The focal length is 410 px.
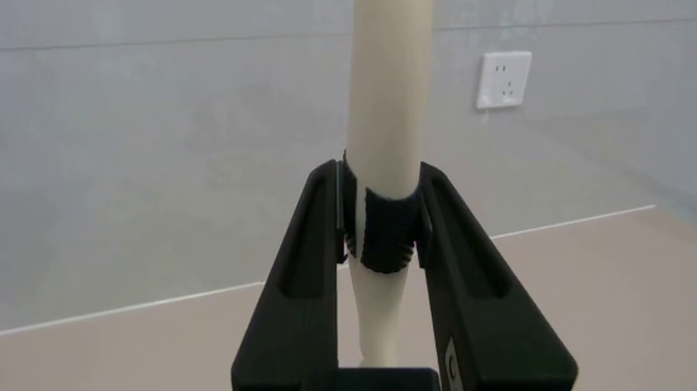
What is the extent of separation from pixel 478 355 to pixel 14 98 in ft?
1.80

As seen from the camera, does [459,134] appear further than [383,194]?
Yes

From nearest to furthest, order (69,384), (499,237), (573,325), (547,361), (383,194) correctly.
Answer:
(547,361) < (383,194) < (69,384) < (573,325) < (499,237)

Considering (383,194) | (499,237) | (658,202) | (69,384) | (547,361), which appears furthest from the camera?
(658,202)

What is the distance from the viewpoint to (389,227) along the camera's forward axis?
3.74 inches

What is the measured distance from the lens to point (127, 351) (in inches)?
21.19

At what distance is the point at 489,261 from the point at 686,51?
2.881 ft

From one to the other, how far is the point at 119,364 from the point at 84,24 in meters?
0.41

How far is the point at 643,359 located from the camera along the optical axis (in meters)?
0.54

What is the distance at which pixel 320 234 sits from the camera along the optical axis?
0.297ft

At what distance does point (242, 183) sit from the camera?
1.846ft

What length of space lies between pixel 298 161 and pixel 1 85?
33.5cm

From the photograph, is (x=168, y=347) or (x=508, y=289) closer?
(x=508, y=289)

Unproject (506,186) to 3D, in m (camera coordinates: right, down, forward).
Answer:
(0.278, -0.014, 0.724)

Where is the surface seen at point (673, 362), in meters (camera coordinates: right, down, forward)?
(0.438, 0.226, 0.541)

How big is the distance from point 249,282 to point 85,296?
8.95 inches

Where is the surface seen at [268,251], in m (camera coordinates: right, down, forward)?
(-0.125, 0.088, 0.630)

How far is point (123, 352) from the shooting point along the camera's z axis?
536 millimetres

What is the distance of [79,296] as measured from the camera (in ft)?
1.86

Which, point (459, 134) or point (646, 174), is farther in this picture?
point (646, 174)

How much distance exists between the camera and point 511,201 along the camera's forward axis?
2.445ft

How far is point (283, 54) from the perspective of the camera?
49.9 centimetres

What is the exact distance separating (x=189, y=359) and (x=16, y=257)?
25.5 centimetres
